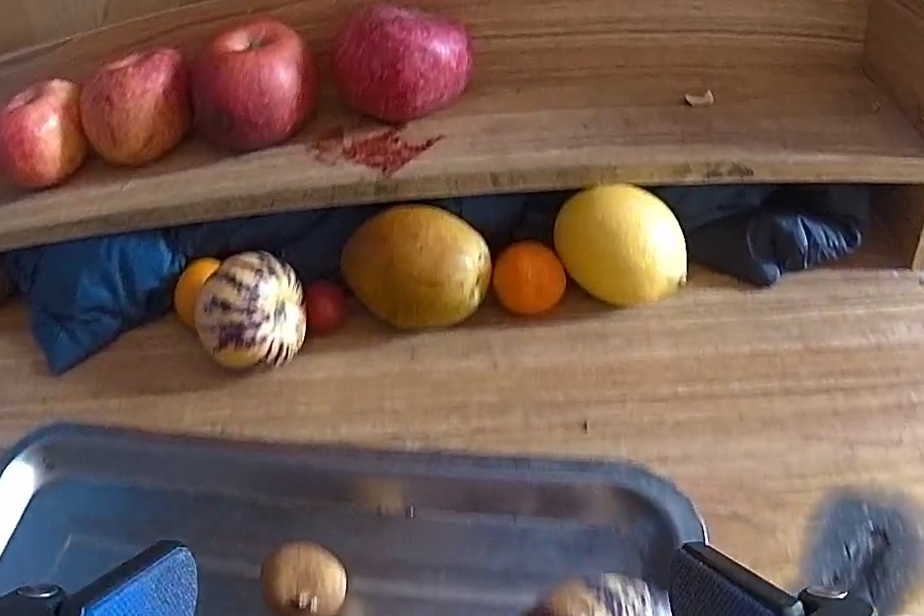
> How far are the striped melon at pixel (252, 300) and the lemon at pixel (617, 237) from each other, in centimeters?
16.1 cm
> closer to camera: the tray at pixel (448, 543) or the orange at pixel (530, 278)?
the tray
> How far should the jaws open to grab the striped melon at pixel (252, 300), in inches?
1.9 in
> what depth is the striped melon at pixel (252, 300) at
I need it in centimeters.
30.9 cm
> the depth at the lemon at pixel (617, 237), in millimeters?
313 mm
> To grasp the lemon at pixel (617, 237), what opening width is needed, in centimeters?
6.0 cm
